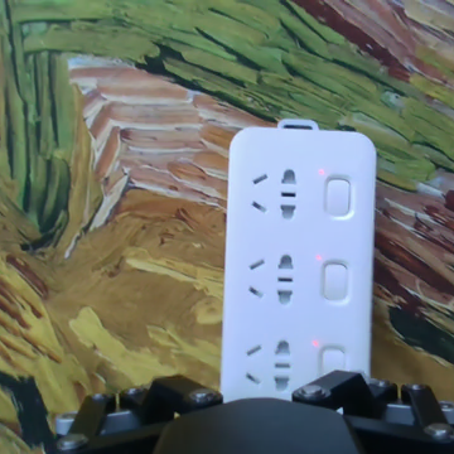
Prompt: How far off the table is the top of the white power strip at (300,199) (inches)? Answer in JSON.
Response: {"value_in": 1.1}

